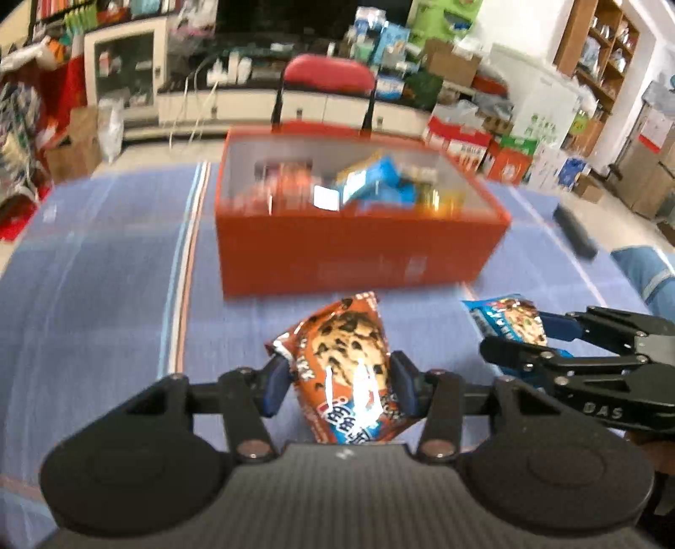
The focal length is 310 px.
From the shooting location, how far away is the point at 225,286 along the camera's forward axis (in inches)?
10.64

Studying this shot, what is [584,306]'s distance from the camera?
1.309 ft

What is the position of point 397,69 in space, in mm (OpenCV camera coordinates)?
(243, -1055, 1310)

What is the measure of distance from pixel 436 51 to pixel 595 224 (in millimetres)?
1701

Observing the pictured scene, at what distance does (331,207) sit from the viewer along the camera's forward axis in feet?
0.805

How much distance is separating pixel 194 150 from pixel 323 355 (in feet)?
4.764

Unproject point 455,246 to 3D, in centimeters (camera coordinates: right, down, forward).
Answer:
(10.8, -3.4, 30.4)

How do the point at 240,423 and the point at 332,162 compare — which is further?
the point at 332,162

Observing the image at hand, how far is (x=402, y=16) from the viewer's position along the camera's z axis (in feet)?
4.064

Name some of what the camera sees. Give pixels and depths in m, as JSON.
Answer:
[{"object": "orange-brown cookie packet", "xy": [346, 359], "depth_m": 0.140}, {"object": "open orange box", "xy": [359, 254], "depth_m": 0.278}, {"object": "blue striped tablecloth", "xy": [106, 275], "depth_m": 0.267}, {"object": "red-backed chair", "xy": [329, 76], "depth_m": 0.869}, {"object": "blue packet", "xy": [508, 319], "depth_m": 0.193}]

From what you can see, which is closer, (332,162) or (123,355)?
(123,355)

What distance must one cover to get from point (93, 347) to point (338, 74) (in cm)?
100.4

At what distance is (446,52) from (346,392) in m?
1.812

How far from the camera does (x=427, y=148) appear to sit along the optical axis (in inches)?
15.70

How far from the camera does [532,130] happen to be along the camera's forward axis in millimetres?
1609

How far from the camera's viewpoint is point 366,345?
145 millimetres

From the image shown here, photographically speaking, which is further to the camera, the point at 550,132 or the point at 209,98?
the point at 550,132

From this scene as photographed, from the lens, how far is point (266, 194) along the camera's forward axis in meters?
0.243
